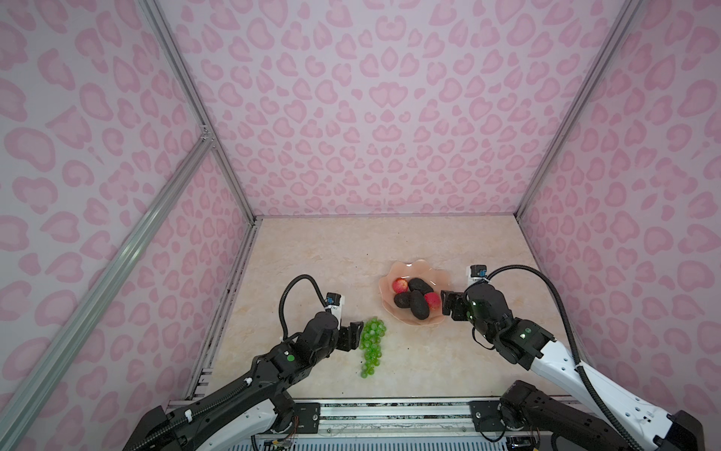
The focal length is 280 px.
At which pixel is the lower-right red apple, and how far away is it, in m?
(433, 301), 0.900 m
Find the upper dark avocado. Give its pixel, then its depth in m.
(402, 300), 0.916 m
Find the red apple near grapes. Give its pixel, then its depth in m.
(400, 285), 0.946 m
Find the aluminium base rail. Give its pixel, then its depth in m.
(456, 418), 0.758 m
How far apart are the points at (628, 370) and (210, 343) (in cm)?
124.1
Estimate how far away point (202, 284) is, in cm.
94.1
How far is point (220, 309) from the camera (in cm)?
100.8
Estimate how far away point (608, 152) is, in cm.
81.4
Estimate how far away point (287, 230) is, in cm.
119.8
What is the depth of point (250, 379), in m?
0.511
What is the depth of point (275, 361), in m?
0.574
